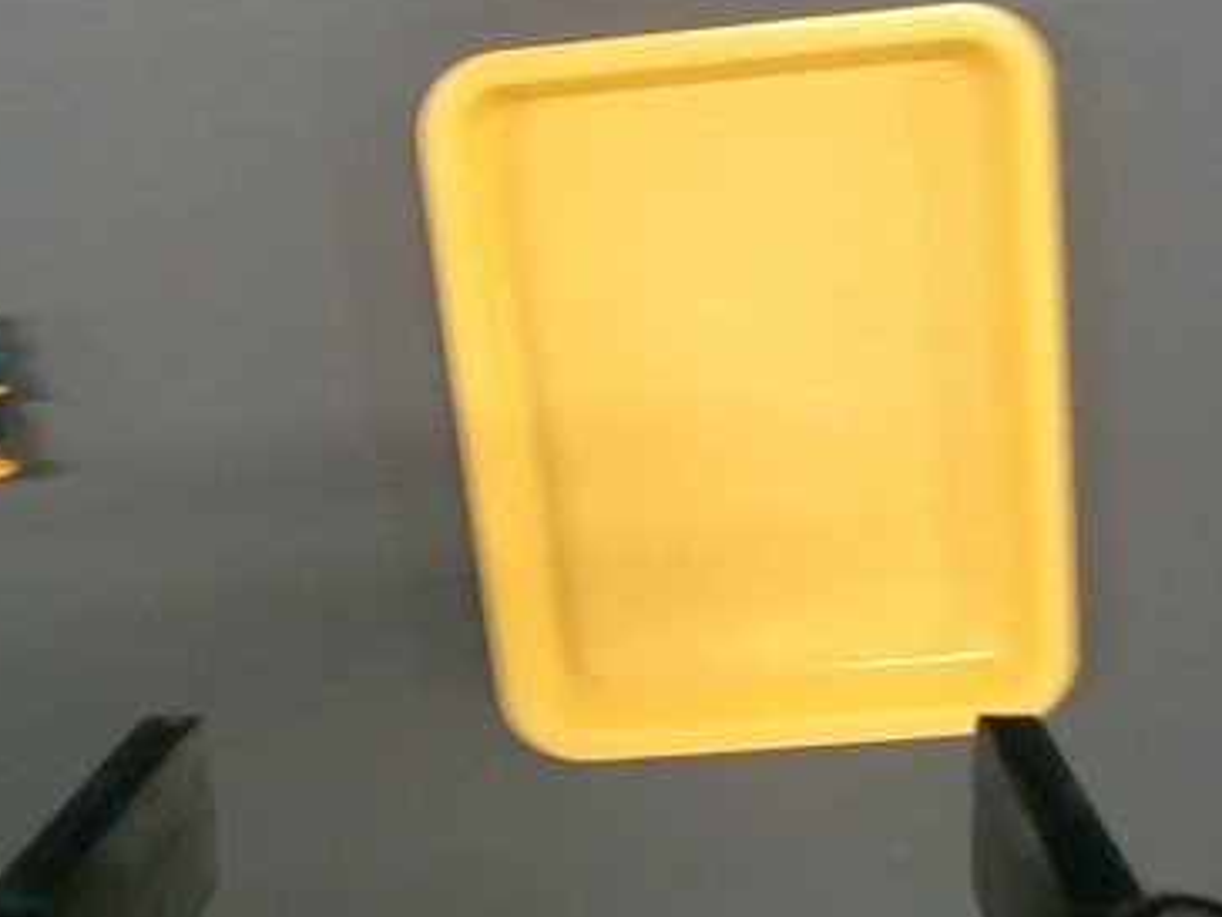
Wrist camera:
The yellow tray measures 0.27 m across.
From where the picture was taken, the yellow tray is about 0.59 m away.
